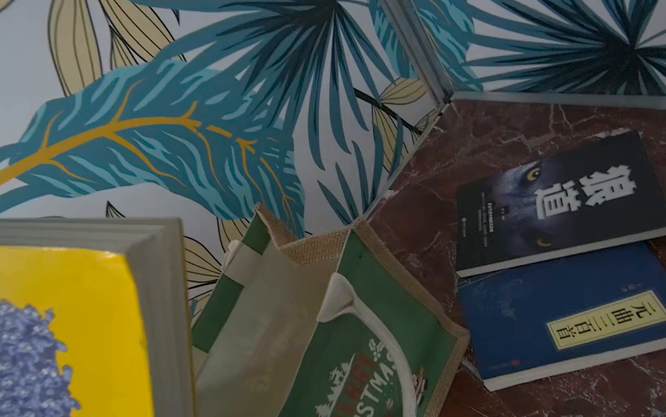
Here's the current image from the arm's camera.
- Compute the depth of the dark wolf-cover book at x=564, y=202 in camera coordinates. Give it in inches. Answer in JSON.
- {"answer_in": 17.8}
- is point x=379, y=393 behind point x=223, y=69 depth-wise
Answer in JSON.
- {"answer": false}
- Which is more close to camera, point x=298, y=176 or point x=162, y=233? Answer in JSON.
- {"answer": "point x=162, y=233"}
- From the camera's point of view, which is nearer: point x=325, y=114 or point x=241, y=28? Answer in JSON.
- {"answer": "point x=241, y=28"}
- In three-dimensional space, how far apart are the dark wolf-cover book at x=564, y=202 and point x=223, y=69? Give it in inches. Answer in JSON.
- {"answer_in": 18.8}
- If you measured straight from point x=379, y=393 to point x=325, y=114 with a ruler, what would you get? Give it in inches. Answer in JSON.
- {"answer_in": 17.7}
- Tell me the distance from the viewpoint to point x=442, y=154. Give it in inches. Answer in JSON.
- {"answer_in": 25.6}
